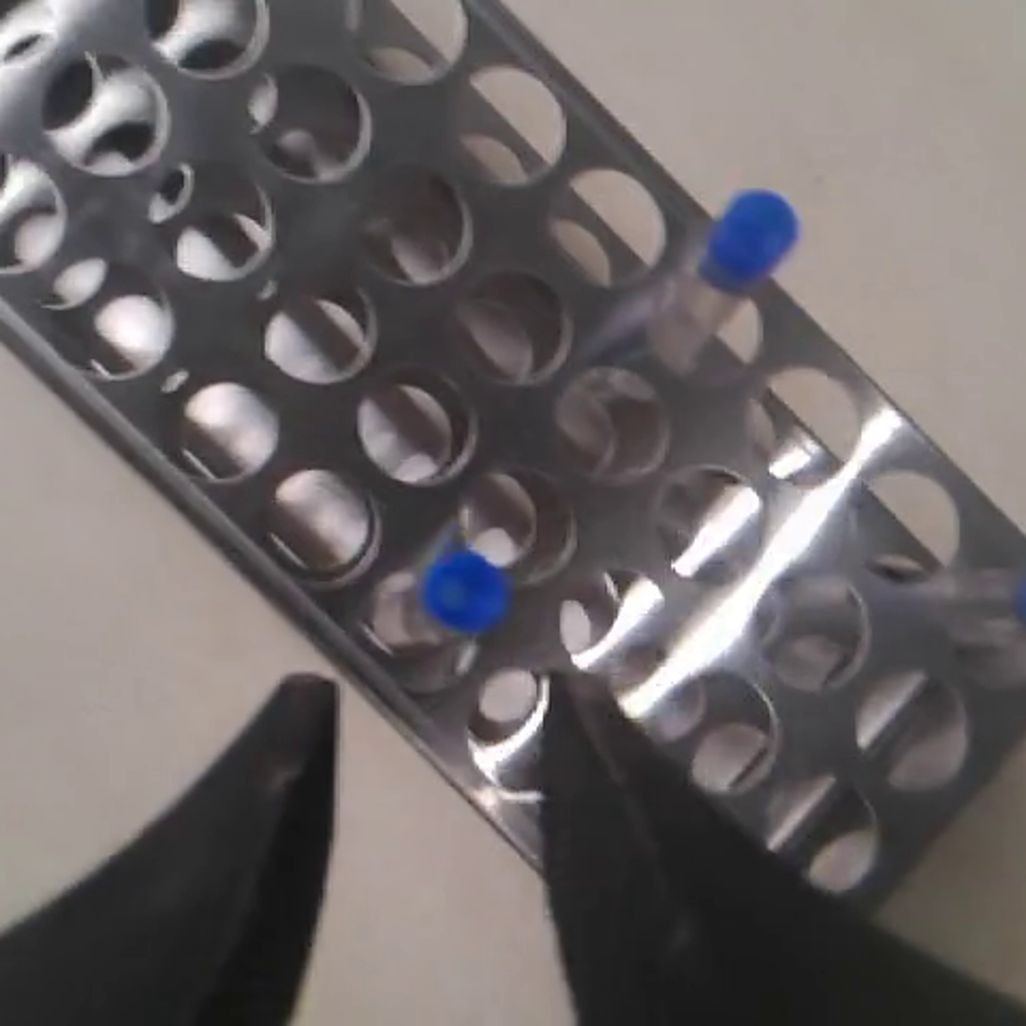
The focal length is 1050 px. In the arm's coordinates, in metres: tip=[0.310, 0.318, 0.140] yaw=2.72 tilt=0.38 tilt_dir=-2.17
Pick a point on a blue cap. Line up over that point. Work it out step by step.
Blue cap: pixel (467, 591)
Going straight down, the gripper lands at: (411, 652)
Offset right in the image ≈ 0.007 m
Offset up in the image ≈ 0.014 m
Image right, in the arm's axes = (cos(yaw), sin(yaw)) = (cos(2.72), sin(2.72)) = (-0.912, 0.409)
Image up, in the arm's axes = (-sin(yaw), cos(yaw)) = (-0.409, -0.912)
Move = offset right × image right + offset up × image up = 0.007 × (-0.912, 0.409) + 0.014 × (-0.409, -0.912) = (-0.012, -0.010) m
Goal = tip + move = (0.310, 0.318) + (-0.012, -0.010) = (0.298, 0.308) m
Distance to move = √((-0.012)² + (-0.010)²) = 0.016 m
Lined up before moving (within 0.02 m)? 0.016 < 0.02, so yes
